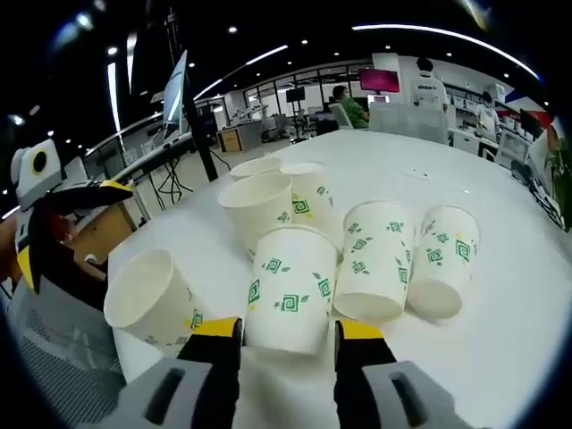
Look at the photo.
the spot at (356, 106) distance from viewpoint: 1.716 metres.
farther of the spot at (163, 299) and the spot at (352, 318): The spot at (352, 318).
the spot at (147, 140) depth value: 4.145 metres.
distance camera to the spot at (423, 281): 0.105 metres.
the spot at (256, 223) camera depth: 0.160 metres.
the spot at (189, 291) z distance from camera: 0.125 metres.
